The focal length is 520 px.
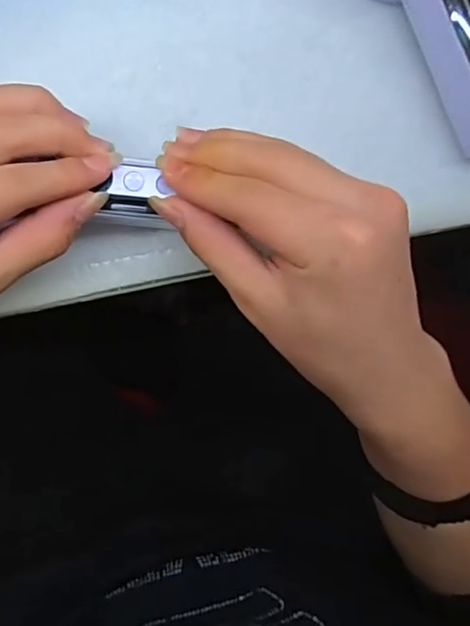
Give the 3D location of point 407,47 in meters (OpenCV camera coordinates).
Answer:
(0.096, -0.152, 0.292)

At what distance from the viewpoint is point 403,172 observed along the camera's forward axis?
0.308 metres

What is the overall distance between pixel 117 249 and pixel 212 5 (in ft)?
0.508

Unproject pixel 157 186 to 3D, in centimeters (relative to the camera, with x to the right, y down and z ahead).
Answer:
(-3.7, -6.0, 23.2)

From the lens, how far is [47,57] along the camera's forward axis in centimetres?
27.0

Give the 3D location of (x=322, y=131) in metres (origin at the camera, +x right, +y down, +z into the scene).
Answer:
(0.048, -0.105, 0.292)

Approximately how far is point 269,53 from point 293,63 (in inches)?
0.59

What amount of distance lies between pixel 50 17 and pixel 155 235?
14.1 centimetres

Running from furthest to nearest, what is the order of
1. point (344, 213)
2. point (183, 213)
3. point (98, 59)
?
point (98, 59), point (183, 213), point (344, 213)

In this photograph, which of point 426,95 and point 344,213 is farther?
point 426,95

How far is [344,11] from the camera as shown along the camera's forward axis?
0.294 metres

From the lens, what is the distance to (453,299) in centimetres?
53.6

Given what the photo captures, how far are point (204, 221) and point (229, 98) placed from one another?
10.1cm

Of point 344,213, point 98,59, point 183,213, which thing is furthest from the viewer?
point 98,59

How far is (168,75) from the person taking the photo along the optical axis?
282 mm

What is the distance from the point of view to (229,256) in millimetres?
230

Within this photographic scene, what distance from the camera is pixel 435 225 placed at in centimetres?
31.8

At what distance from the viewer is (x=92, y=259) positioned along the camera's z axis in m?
0.277

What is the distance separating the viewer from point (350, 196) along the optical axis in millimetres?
205

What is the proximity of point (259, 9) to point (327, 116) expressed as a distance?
0.077m

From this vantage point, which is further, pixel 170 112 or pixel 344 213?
pixel 170 112

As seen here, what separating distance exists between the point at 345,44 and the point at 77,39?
0.505ft

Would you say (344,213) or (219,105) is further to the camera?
(219,105)
